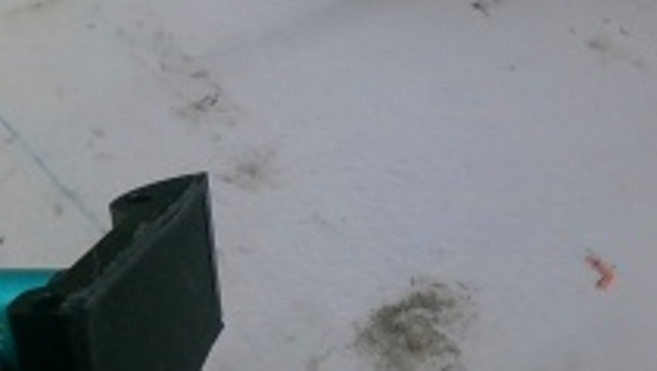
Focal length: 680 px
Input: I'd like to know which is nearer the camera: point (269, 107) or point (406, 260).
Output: point (406, 260)
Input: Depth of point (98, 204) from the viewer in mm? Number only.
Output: 204
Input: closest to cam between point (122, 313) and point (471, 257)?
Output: point (122, 313)
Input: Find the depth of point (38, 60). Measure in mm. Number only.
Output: 258
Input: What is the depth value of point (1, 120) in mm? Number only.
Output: 234
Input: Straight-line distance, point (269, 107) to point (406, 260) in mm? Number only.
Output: 80
